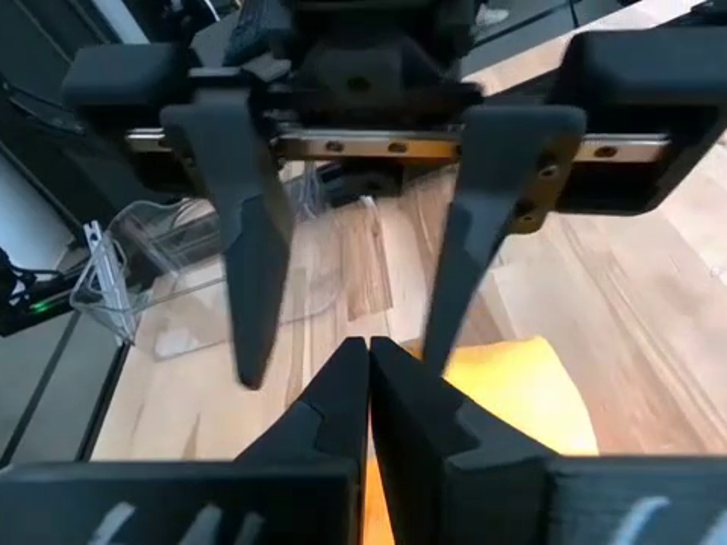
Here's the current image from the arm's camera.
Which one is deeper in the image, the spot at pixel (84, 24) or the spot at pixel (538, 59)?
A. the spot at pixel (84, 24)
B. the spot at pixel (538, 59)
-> A.
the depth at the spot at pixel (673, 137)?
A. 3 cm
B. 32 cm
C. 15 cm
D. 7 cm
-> C.
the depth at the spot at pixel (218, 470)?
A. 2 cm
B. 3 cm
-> B.
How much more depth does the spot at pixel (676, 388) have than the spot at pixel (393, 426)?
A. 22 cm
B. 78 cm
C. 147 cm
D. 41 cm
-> A.
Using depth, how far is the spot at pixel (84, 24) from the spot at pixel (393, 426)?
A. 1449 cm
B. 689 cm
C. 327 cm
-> C.
